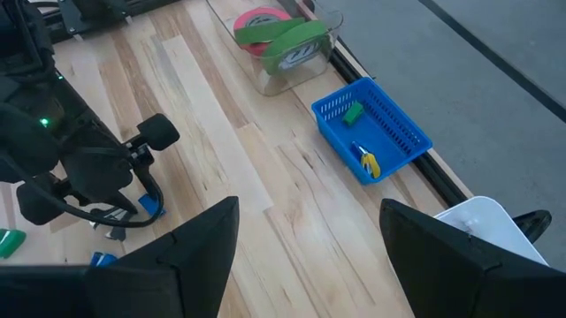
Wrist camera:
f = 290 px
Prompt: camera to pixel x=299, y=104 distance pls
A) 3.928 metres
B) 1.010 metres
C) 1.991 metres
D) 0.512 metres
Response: D

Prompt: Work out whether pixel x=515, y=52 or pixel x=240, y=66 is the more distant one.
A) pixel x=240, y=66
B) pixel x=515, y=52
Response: B

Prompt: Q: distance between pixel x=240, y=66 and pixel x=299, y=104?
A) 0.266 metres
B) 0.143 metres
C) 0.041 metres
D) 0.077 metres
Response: B

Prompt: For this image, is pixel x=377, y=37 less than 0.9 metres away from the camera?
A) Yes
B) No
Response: B

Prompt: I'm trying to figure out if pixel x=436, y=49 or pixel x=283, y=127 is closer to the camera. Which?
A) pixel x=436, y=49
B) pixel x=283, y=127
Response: B

